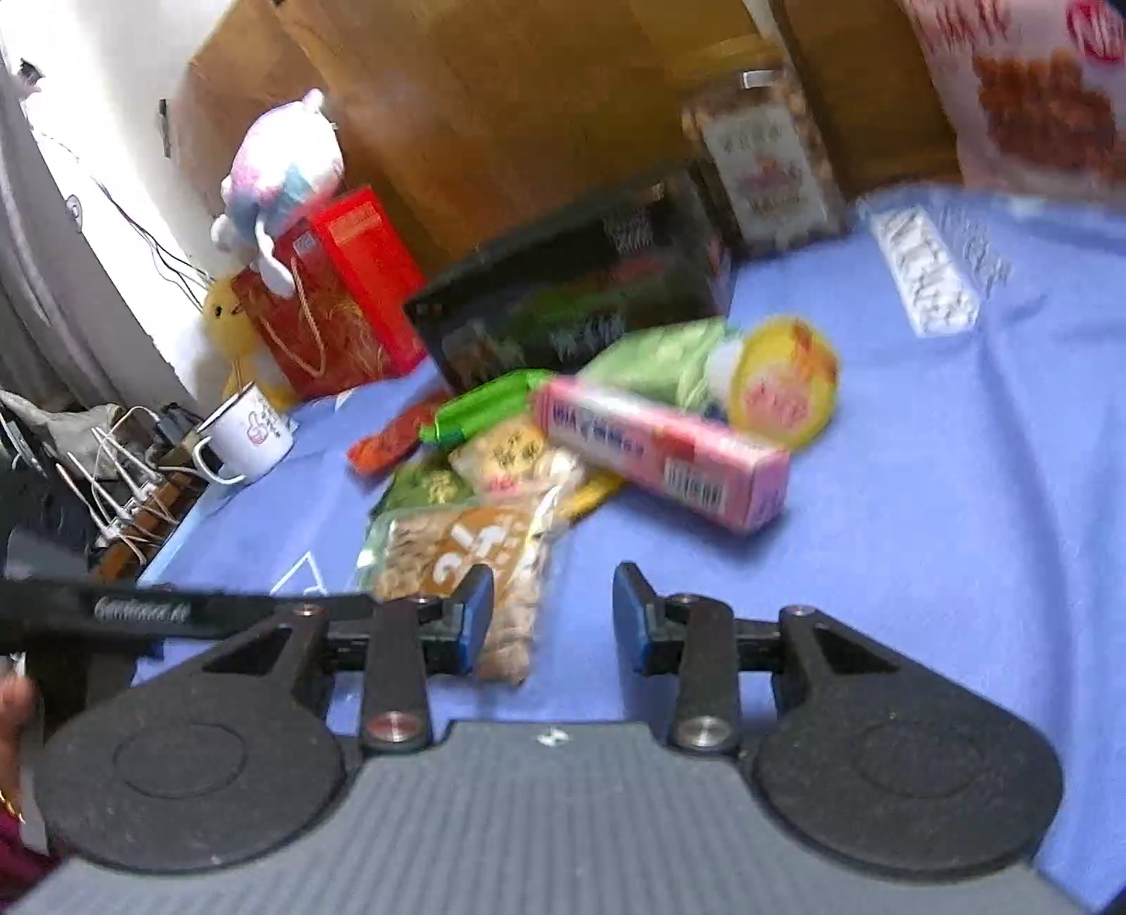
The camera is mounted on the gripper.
Input: Would getting the white mug to the pink box @ [661, 450] involve moving it closer to the camera or farther from the camera?
Output: closer
Input: The yellow jelly cup is where the red gift box @ [338, 281] has to end up. Which way does it move, left or right?
Output: right
Input: which direction does the white mug have to move sideways to be centered in the pic?
Output: right
Input: The white mug stays where it is. Does the red gift box @ [338, 281] need to move up or down in the image to get there?
Output: down
Input: To put the pink box @ [661, 450] at the red gift box @ [338, 281], which way in the frame must it move? Answer with up or down.
Output: up
